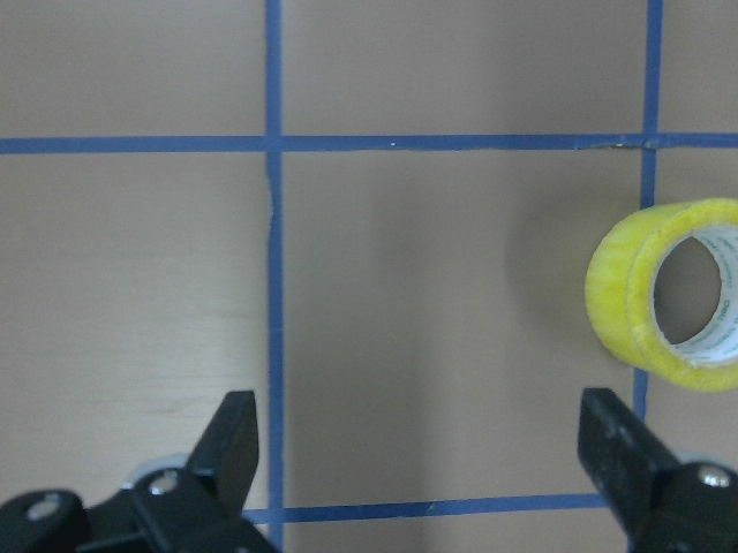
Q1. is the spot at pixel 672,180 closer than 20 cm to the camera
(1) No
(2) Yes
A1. (1) No

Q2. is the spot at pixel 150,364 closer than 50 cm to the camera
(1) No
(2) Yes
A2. (2) Yes

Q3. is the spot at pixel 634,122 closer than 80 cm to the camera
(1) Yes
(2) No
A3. (1) Yes

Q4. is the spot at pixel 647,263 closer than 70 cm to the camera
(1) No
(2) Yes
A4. (2) Yes

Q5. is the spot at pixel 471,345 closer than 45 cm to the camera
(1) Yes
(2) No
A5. (1) Yes

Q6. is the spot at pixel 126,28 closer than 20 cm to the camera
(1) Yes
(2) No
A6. (2) No

